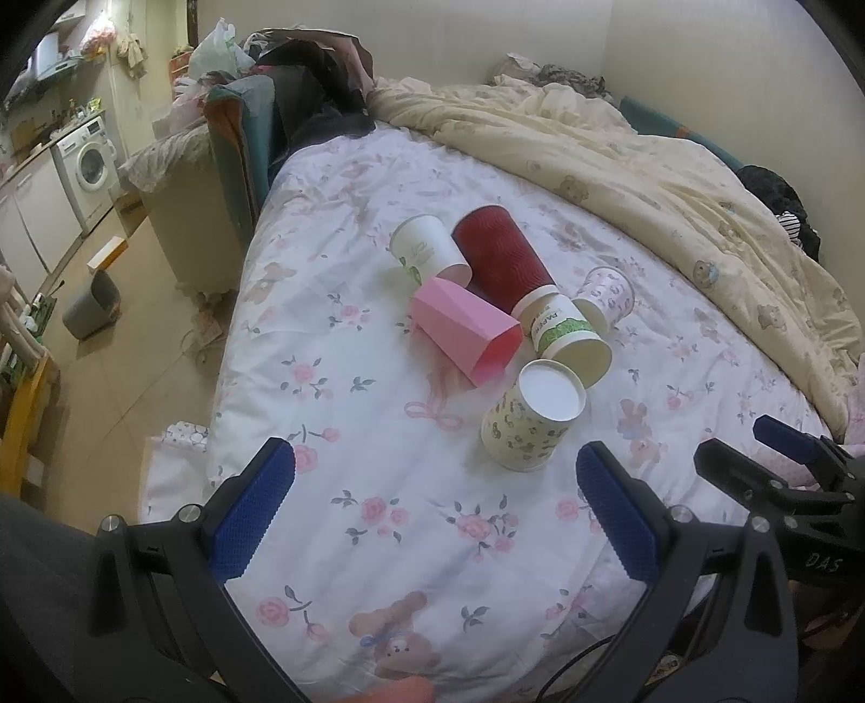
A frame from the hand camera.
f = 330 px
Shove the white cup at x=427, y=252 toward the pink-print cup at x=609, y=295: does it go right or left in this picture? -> right
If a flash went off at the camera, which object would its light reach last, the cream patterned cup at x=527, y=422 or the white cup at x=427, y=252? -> the white cup
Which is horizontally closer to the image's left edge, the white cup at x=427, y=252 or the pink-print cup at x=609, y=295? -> the white cup
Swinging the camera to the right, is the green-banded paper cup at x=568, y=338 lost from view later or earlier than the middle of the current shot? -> later
